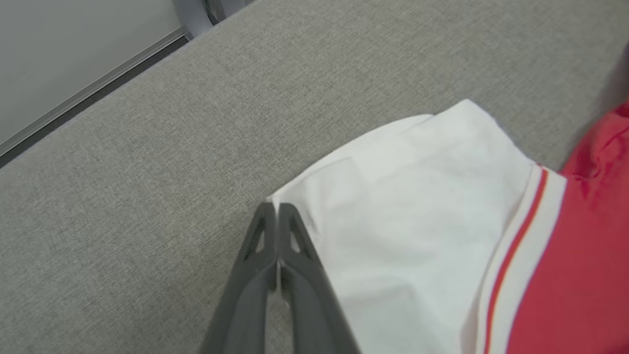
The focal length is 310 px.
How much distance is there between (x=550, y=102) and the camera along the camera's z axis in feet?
0.66

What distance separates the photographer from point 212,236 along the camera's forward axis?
0.14 meters

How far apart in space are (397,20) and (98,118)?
19.4 cm

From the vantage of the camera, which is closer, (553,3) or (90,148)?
(90,148)

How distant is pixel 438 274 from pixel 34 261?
0.632 ft

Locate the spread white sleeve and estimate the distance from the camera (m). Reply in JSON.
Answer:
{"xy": [416, 213], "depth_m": 0.156}

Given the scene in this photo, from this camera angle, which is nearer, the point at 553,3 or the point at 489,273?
the point at 489,273

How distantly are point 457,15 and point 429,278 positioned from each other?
0.580ft

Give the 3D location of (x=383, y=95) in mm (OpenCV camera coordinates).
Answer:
(40, -47, 182)

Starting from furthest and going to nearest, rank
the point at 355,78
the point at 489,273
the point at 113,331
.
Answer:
the point at 355,78, the point at 489,273, the point at 113,331

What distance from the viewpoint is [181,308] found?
129 millimetres

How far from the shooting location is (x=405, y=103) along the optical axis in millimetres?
182

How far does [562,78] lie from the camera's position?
0.21 metres

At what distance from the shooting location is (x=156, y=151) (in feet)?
0.51

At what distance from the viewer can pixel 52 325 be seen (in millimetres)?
119

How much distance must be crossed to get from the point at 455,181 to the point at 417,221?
0.103 feet

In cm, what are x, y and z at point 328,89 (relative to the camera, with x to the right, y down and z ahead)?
(0.8, -5.1, 18.0)

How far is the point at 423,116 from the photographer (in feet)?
0.59
